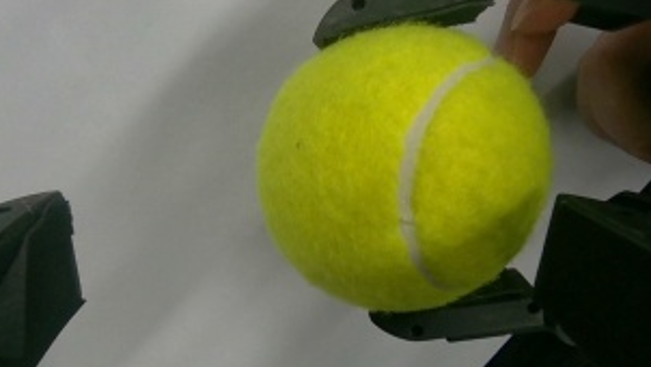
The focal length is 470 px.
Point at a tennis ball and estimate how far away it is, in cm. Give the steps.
Location: (406, 160)
Endpoints: (257, 168), (550, 168)
Span in pixels = 550 - 257 = 293 px
Real span ~ 5.8 cm
Depth = focal length * real span / span in pixels = 470 * 5.8 / 293 = 9.3 cm
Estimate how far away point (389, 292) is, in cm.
9.8
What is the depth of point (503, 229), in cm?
9.0
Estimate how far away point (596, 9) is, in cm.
13.5
